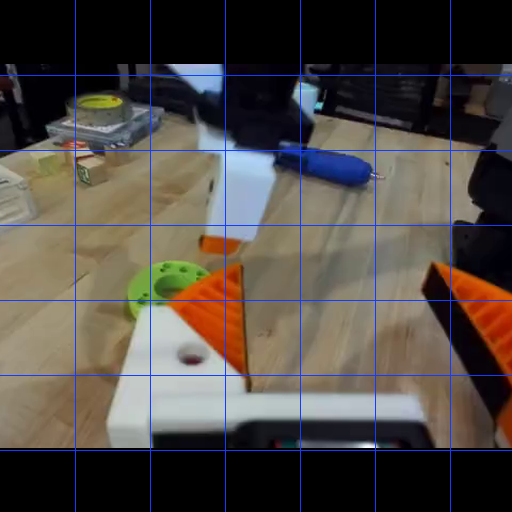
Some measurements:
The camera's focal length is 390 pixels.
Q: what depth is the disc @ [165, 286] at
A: 40.0 cm
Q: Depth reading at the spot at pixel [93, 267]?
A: 42.9 cm
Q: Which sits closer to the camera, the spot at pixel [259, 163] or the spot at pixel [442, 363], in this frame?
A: The spot at pixel [259, 163]
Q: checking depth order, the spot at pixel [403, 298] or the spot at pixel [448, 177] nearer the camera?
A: The spot at pixel [403, 298]
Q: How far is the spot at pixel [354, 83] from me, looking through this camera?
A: 169.1 cm
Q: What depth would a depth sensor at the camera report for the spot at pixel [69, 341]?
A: 34.5 cm
